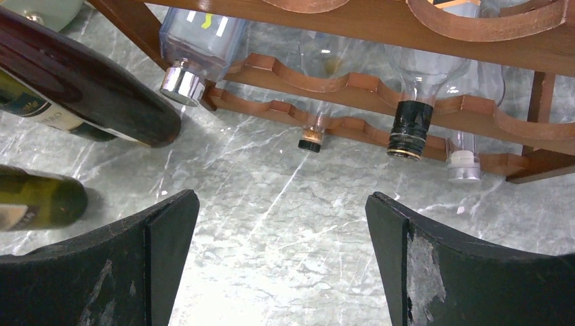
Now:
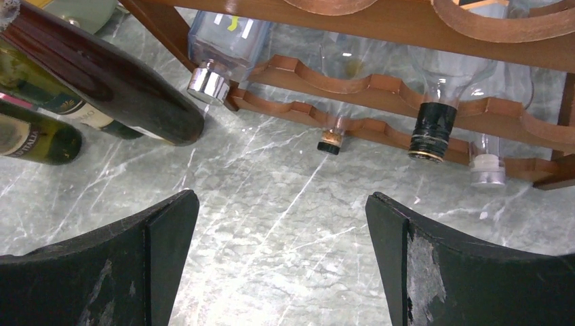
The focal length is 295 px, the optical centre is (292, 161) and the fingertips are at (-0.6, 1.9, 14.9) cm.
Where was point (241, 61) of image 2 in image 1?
[217, 60]
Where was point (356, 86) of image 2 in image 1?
[334, 85]
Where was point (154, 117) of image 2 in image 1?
[128, 118]
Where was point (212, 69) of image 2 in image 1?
[186, 69]
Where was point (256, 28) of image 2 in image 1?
[232, 25]
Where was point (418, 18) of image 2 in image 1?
[394, 17]
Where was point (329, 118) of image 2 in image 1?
[309, 117]
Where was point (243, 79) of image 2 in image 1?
[220, 79]
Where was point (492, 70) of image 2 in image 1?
[466, 68]
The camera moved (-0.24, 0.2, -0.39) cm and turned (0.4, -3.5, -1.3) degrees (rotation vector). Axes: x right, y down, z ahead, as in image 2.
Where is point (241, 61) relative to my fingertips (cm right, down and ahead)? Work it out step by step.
Match in image 1: (217, 60)
Lens distortion: small
Without the rotation = (217, 60) rotated by (-0.4, 3.5, 1.3) degrees = (238, 62)
Parallax in x = 238 - 241 = -3 px, too small to triangulate
Depth ≈ 25.4 cm
Right of the camera = (x - centre x) * depth / focal length = (241 - 292) * 25.4 / 295 = -4.4 cm
Down from the camera = (y - centre y) * depth / focal length = (61 - 161) * 25.4 / 295 = -8.6 cm
From the fingertips = (right, down, depth) - fingertips = (-4.4, -8.6, 25.4) - (-0.6, 1.9, 14.9) = (-3.8, -10.5, 10.5) cm
Is that point where the fingertips would close? no
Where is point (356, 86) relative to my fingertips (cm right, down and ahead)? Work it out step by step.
Match in image 1: (334, 85)
Lens distortion: small
Without the rotation = (334, 85) rotated by (-0.4, 3.5, 1.3) degrees = (354, 88)
Parallax in x = 354 - 356 = -2 px, too small to triangulate
Depth ≈ 27.3 cm
Right of the camera = (x - centre x) * depth / focal length = (356 - 292) * 27.3 / 295 = 5.9 cm
Down from the camera = (y - centre y) * depth / focal length = (86 - 161) * 27.3 / 295 = -6.9 cm
From the fingertips = (right, down, depth) - fingertips = (5.9, -6.9, 27.3) - (-0.6, 1.9, 14.9) = (6.5, -8.8, 12.4) cm
Is that point where the fingertips would close? no
